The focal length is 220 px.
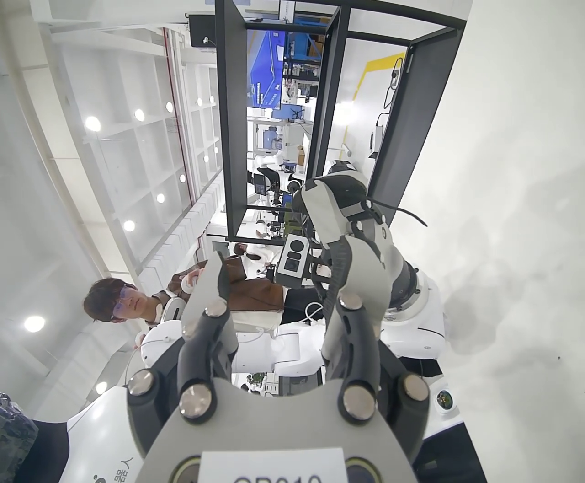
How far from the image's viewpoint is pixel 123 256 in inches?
118.76

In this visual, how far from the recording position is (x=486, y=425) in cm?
22.9

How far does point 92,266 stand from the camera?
2877mm

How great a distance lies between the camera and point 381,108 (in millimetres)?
1526

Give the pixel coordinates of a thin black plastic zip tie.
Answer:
[404, 211]

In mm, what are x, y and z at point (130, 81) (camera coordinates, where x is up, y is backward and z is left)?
(2286, -3119, 2410)

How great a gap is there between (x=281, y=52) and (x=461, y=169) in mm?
2764

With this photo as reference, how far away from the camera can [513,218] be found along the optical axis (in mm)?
229

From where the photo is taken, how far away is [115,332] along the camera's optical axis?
10.189ft

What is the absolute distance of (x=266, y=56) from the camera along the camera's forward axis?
2373 millimetres

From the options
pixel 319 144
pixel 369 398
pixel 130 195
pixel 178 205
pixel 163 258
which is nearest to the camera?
pixel 369 398

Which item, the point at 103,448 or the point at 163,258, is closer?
the point at 103,448

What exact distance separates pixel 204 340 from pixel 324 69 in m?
0.97

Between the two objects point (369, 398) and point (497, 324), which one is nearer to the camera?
point (369, 398)

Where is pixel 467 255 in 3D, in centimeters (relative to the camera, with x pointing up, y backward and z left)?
(-3.0, -29.1, -23.9)

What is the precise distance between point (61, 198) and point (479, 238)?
3667 mm

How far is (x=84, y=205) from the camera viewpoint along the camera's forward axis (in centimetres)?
262.9

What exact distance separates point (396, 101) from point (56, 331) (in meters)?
3.94
